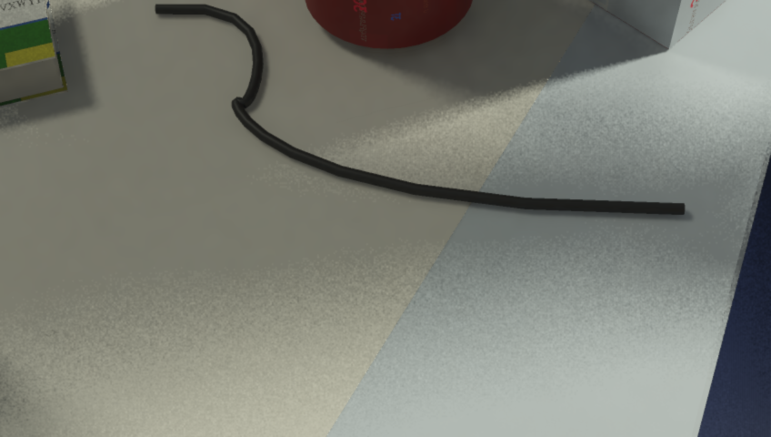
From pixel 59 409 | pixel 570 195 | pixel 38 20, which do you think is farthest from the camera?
pixel 38 20

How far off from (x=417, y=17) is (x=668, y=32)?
4.09 inches

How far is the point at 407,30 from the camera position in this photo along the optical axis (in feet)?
1.520

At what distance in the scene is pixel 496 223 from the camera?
0.425 metres

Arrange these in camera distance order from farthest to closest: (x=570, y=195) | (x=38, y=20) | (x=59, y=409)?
(x=38, y=20), (x=570, y=195), (x=59, y=409)

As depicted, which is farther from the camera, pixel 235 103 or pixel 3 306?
pixel 235 103

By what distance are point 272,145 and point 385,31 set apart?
6.7 cm

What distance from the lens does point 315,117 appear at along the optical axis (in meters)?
0.457

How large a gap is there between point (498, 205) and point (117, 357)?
0.149 meters

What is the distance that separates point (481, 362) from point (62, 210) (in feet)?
0.556

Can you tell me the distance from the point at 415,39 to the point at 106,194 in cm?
13.9

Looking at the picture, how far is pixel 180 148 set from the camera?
449 mm

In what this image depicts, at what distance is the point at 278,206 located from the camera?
432 millimetres

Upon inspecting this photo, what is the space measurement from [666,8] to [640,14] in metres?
0.015

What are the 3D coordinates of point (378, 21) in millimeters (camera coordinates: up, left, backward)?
(79, 3, -458)

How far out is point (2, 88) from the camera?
1.506 ft

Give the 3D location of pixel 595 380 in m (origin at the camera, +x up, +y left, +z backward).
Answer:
(-0.055, -0.071, -0.386)

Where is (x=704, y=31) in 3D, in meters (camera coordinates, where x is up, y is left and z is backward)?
(0.079, -0.135, -0.481)

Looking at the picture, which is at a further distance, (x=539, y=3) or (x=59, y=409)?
(x=539, y=3)

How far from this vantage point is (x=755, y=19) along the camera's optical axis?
0.484 meters

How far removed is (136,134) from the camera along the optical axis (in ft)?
1.490

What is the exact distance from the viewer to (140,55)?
48.0 cm
